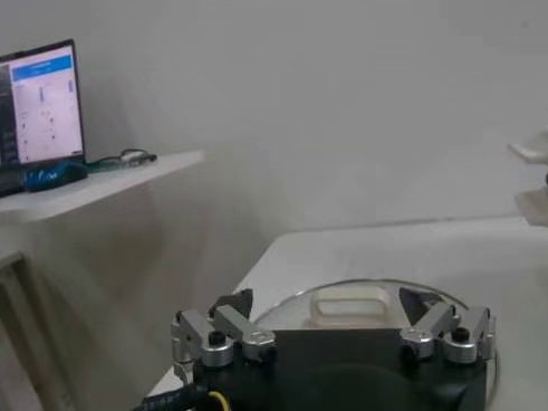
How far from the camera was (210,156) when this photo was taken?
81.0 centimetres

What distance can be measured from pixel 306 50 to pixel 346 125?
0.16 meters

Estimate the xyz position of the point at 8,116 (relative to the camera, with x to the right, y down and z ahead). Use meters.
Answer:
(-0.558, -0.187, 0.824)

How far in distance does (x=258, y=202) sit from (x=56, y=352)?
2.774 feet

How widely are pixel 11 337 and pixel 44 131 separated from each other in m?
0.65

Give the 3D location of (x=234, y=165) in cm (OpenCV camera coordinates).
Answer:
(-8.2, -8.5, 79.8)

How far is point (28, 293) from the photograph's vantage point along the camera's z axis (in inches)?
44.09

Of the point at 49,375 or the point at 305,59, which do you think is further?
the point at 49,375

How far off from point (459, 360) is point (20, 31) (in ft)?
3.52

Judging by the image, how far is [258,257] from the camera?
844mm

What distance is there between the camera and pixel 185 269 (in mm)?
917

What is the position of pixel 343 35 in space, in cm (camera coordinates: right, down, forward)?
(12.6, -30.7, 65.5)

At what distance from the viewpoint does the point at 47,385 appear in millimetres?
1142

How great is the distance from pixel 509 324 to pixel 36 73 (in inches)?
37.03

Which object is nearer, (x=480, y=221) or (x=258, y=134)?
(x=480, y=221)

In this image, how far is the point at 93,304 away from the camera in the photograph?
41.36 inches

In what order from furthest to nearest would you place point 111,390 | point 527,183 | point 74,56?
point 111,390, point 74,56, point 527,183

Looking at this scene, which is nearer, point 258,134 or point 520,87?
point 520,87

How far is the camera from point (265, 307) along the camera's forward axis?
1.714ft

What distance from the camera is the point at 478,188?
65.3 cm

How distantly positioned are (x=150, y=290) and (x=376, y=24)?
0.81 metres

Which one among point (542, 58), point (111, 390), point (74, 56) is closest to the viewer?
point (542, 58)

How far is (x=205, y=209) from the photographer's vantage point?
0.85 metres
